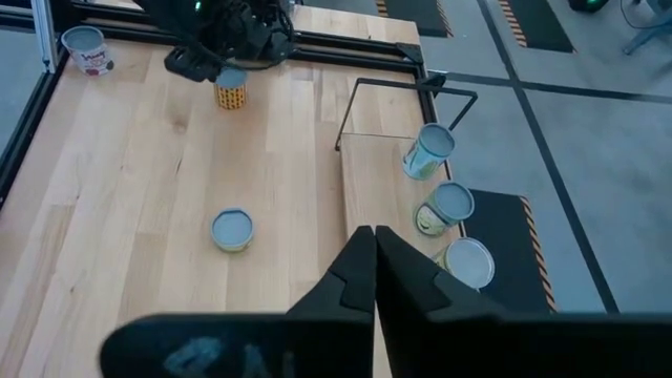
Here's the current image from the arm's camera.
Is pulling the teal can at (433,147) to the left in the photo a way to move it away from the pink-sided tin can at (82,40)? no
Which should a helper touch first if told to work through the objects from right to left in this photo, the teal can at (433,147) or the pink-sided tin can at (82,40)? the teal can
